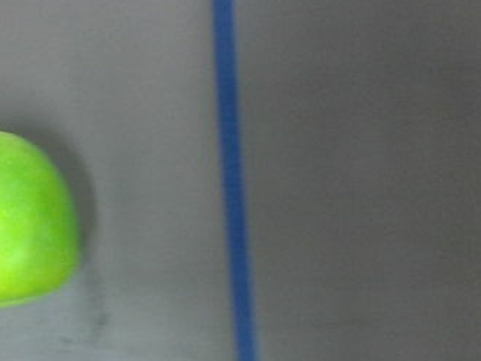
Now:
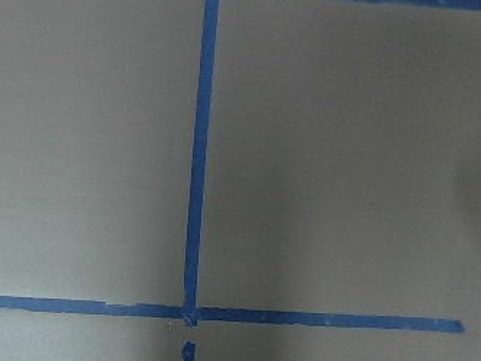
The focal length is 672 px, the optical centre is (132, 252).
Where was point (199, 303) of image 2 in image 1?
out of view
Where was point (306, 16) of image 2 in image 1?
out of view
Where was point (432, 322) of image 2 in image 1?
out of view
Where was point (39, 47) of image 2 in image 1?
out of view
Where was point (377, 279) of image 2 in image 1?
out of view
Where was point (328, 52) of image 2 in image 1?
out of view
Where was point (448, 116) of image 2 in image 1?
out of view
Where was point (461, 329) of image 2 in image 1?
out of view
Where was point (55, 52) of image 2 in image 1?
out of view
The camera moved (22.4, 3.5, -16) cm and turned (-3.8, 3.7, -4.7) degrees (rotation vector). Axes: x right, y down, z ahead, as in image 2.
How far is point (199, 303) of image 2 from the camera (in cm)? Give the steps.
Same point in image 1: out of view, so can't triangulate
Depth by eye ≈ 49.9 cm
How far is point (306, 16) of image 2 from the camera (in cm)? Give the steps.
Same point in image 1: out of view, so can't triangulate
Depth by eye ≈ 48.2 cm
